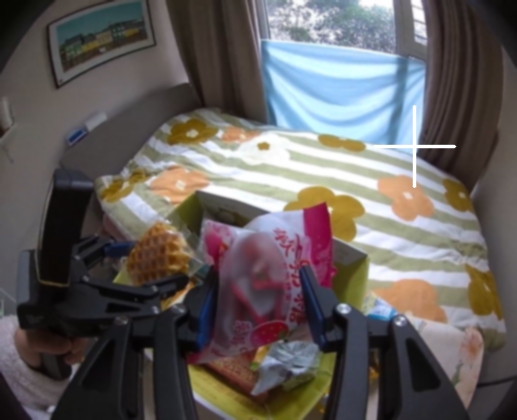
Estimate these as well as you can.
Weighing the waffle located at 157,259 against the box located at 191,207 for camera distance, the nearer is the waffle.
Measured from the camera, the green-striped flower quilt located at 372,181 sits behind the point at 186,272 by 0.57 metres.
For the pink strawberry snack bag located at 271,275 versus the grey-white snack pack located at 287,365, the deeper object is the grey-white snack pack.
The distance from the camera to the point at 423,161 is 0.79 metres.
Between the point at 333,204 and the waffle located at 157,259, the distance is 0.64 metres.
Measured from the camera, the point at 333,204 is 0.69 metres away.
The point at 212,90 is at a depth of 1.23 metres.
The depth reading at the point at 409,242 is 0.54 metres.
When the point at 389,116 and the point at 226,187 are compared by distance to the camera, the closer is the point at 226,187.
